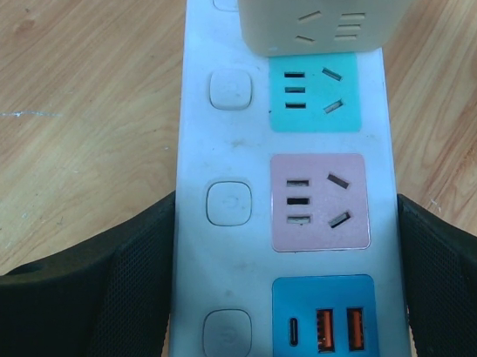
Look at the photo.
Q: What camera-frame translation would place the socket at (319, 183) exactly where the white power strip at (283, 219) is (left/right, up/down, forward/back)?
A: 0.012 meters left; 0.012 meters down; 0.004 meters back
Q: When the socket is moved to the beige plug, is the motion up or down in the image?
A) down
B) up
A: B) up
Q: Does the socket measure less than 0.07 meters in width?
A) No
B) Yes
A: B) Yes
